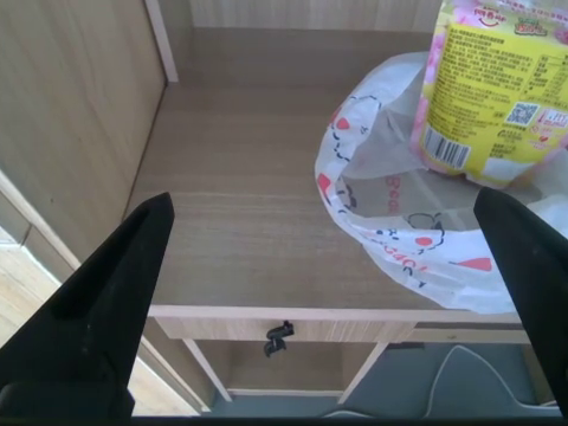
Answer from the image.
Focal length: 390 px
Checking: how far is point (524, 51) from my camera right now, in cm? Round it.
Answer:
Roughly 36 centimetres from the viewpoint.
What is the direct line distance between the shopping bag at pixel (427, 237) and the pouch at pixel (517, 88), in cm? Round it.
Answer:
It's about 21 centimetres.
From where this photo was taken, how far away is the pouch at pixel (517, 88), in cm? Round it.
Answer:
Depth: 37 centimetres.
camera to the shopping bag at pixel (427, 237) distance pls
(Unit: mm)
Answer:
That's 270 millimetres.
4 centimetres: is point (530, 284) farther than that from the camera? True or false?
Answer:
True.
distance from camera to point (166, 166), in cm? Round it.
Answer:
Its depth is about 46 centimetres.
